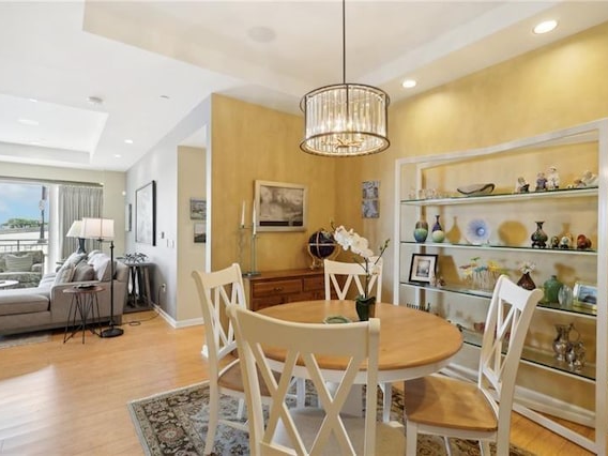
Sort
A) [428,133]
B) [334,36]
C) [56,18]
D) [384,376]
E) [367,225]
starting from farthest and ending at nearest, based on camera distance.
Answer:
[367,225], [428,133], [334,36], [56,18], [384,376]

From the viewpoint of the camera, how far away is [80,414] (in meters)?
2.28

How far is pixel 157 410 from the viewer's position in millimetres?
2307

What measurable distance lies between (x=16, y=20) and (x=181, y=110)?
1.71m

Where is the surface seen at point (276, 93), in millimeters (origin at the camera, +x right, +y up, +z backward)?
(-271, 1342, -3302)

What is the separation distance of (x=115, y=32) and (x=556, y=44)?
10.4 feet

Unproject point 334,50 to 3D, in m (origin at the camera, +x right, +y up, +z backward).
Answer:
(0.26, 1.52, -2.83)

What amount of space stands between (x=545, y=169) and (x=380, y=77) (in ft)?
5.30

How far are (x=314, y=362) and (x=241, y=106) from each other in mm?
3117

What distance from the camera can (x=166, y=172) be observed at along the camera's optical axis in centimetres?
473

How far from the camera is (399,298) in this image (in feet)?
10.1

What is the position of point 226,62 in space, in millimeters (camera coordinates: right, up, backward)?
(-681, 1455, -2920)

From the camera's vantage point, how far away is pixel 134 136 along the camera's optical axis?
15.9 ft

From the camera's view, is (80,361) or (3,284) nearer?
(80,361)

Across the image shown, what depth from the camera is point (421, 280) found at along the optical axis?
2938 mm

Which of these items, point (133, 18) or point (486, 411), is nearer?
point (486, 411)

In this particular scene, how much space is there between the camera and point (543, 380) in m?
2.36

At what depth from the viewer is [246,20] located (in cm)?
244

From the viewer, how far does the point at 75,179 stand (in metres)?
7.14

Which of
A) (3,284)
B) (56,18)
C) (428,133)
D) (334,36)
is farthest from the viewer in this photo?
(3,284)

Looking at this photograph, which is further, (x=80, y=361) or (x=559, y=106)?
(x=80, y=361)

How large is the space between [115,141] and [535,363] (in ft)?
19.0

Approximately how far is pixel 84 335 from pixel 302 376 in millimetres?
3678
